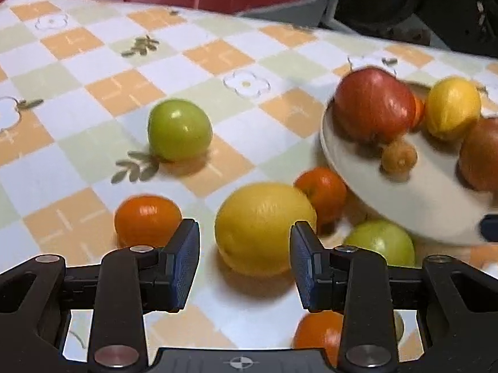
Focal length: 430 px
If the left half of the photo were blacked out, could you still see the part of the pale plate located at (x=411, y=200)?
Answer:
Yes.
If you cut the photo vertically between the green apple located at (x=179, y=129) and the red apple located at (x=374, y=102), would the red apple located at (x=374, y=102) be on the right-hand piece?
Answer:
Yes.
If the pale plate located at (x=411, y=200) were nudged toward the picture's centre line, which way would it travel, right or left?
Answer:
Left.
